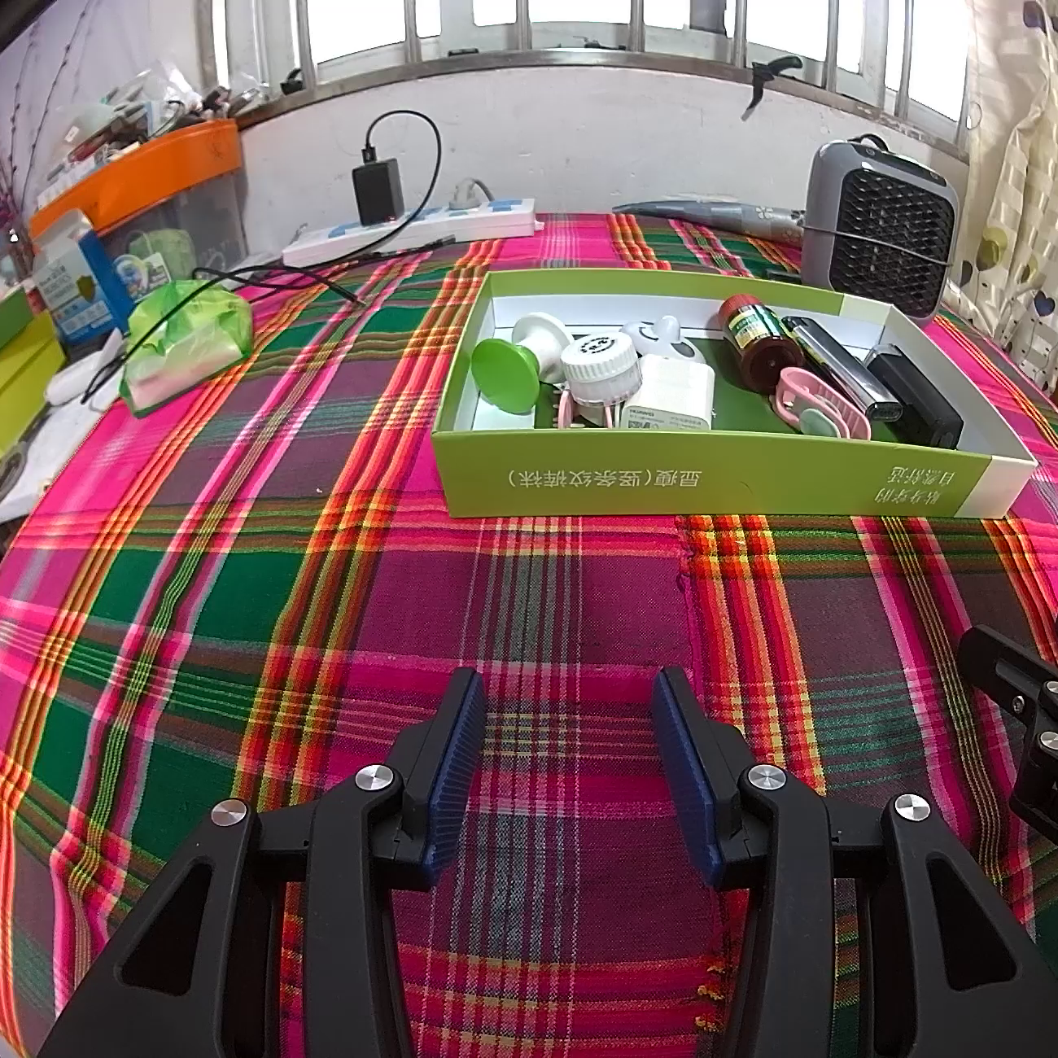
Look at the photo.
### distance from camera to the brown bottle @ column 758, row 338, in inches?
7.6 inches

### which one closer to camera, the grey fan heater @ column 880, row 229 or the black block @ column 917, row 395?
The black block

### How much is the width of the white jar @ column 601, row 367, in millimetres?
27 millimetres

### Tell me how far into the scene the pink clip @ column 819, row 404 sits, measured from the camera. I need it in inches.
7.0 inches

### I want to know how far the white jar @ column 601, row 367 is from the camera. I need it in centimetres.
16.1 centimetres

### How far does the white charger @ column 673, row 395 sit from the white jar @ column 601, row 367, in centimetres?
3.0 centimetres

